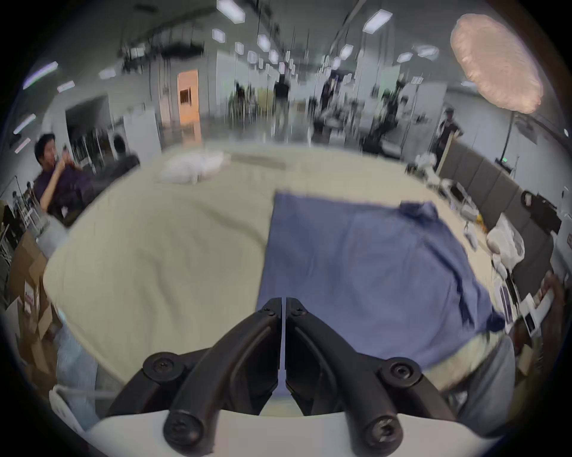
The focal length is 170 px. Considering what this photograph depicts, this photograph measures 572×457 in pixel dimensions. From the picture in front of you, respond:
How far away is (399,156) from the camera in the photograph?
213.6 cm

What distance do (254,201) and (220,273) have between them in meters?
0.218

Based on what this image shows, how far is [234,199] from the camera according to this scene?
42.7 cm

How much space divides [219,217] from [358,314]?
13.57 inches

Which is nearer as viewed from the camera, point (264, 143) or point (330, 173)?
point (330, 173)

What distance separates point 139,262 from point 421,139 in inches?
142.58

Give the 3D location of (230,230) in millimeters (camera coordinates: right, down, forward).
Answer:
(-118, 3, 345)

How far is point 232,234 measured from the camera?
1.104 ft

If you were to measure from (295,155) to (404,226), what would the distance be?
551 millimetres

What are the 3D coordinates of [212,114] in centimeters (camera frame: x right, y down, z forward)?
(-287.9, -445.3, 518.5)

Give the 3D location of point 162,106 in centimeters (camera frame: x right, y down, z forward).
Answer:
(-474.0, -468.1, 412.9)

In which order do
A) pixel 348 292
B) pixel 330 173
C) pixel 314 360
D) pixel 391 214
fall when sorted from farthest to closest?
pixel 330 173
pixel 391 214
pixel 348 292
pixel 314 360

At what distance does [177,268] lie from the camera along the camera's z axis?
26.3 cm

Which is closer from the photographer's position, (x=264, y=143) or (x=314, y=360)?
(x=314, y=360)

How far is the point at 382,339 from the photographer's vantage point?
198 millimetres

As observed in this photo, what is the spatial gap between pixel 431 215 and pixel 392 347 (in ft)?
1.414

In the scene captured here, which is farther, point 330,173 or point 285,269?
point 330,173

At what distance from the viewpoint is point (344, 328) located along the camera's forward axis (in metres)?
0.213

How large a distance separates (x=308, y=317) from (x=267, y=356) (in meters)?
0.032

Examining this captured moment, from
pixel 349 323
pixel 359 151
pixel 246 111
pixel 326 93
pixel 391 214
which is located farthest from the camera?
pixel 246 111

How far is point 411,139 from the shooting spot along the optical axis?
238.5 centimetres

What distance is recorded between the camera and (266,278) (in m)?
0.269

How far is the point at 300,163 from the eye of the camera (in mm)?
643
